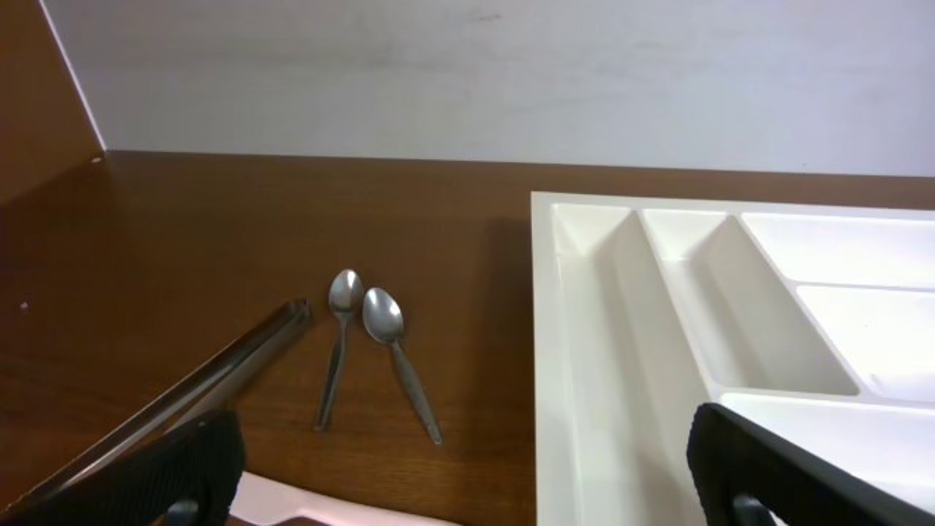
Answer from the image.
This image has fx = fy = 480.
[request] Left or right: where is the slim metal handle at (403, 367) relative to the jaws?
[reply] Left.
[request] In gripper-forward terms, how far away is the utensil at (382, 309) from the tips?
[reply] Roughly 0.227 m.
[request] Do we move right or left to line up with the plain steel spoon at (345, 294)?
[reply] Left.
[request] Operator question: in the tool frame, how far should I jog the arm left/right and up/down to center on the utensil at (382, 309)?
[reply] Left: 0.064 m, down: 0.110 m.
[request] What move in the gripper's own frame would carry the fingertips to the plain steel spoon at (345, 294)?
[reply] Left: 0.098 m, down: 0.115 m, forward: 0.257 m.
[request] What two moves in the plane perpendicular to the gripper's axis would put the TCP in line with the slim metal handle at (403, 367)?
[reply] Left: 0.045 m, down: 0.136 m.
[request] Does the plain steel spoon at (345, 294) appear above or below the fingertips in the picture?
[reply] Above.
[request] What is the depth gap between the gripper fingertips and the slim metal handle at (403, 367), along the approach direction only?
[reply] Roughly 0.193 m.
